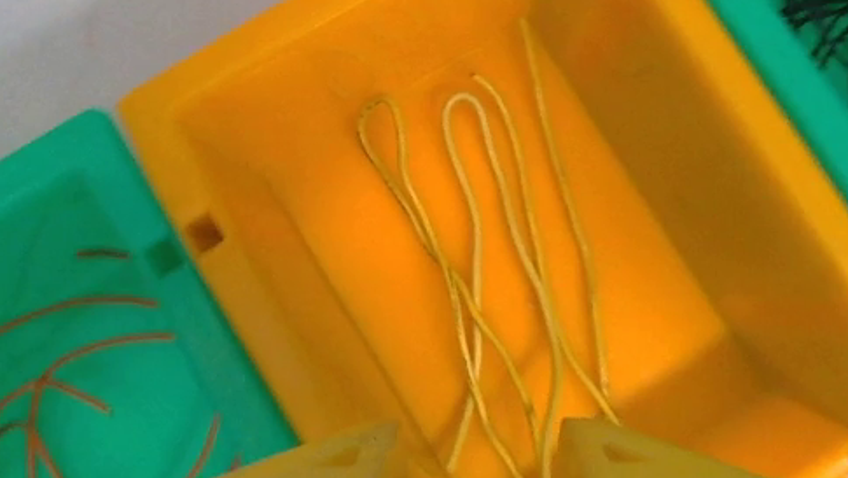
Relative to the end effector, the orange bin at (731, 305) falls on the right.
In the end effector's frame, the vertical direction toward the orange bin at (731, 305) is down.
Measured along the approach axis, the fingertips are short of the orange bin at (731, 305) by 0.101m.
